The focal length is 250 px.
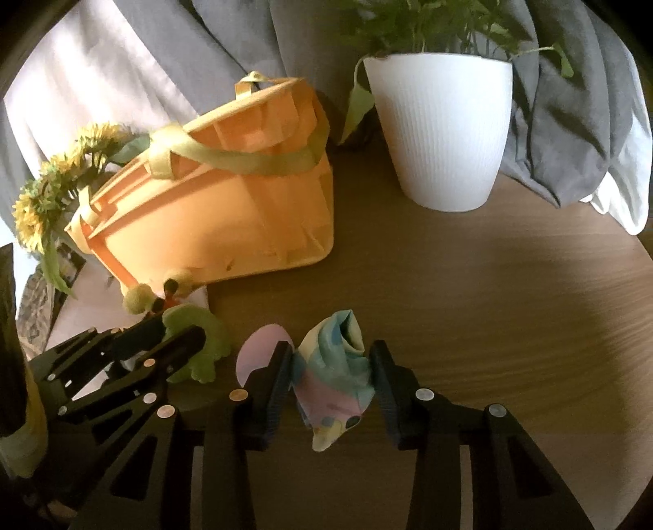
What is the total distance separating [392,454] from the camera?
114mm

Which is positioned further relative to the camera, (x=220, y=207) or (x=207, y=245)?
(x=207, y=245)

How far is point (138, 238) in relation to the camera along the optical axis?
19.2 centimetres

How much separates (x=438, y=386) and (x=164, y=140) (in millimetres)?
223

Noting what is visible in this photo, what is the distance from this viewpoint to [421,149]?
0.598ft

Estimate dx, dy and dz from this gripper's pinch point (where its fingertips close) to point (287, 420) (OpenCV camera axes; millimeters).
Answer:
(-29, 52, 11)

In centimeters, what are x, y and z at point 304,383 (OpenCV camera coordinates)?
(-1.2, 4.8, 10.9)

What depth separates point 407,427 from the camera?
2.66 inches

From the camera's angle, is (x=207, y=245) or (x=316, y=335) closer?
(x=316, y=335)

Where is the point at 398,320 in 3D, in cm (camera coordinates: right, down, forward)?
(4.7, 2.8, 16.8)

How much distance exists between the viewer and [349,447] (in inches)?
4.80

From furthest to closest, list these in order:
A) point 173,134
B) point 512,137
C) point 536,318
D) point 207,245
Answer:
point 512,137 → point 207,245 → point 536,318 → point 173,134

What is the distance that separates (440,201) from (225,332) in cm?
22.6

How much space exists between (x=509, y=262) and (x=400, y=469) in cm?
17.6

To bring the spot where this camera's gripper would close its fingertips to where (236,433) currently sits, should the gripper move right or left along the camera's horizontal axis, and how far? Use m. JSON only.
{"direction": "left", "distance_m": 0.029}

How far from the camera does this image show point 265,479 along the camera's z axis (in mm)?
115

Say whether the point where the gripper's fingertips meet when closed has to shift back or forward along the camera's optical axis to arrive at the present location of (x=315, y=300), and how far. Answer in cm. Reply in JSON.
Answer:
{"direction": "forward", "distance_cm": 6.5}

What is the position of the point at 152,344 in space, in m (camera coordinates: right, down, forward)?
(-0.124, 0.045, 0.139)

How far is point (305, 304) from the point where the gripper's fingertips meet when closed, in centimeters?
7.1

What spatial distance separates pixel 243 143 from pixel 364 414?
0.174m

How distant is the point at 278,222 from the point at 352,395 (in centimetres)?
13.4

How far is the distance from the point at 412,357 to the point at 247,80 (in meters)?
0.332

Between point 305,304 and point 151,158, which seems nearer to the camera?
point 151,158

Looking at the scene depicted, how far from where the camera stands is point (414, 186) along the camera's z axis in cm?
22.8

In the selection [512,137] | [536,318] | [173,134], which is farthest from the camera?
[512,137]

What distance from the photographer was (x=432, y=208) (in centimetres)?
23.2

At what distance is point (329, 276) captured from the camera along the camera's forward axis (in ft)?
0.678
